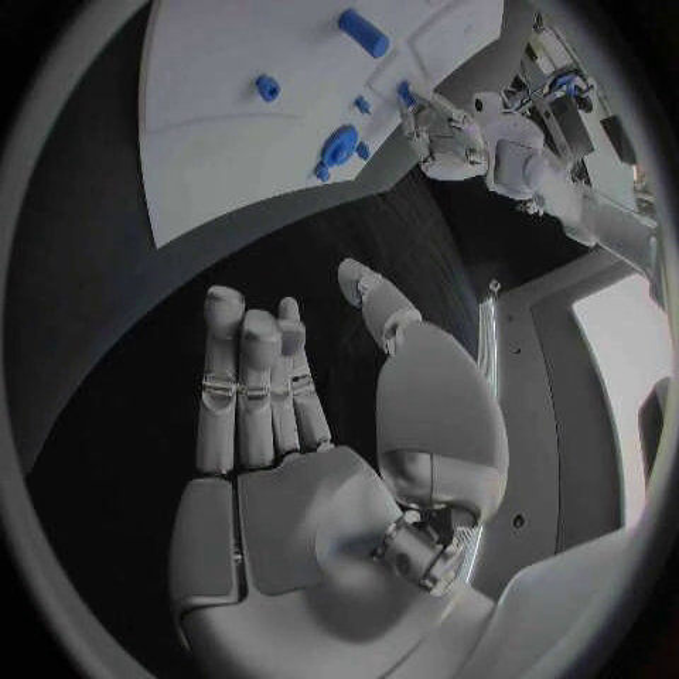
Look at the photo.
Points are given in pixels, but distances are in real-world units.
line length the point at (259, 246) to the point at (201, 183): 53.1 centimetres
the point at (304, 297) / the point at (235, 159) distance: 55.3 centimetres
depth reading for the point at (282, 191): 23.4 centimetres
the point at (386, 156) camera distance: 38.0 centimetres
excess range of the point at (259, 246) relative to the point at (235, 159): 48.0 centimetres
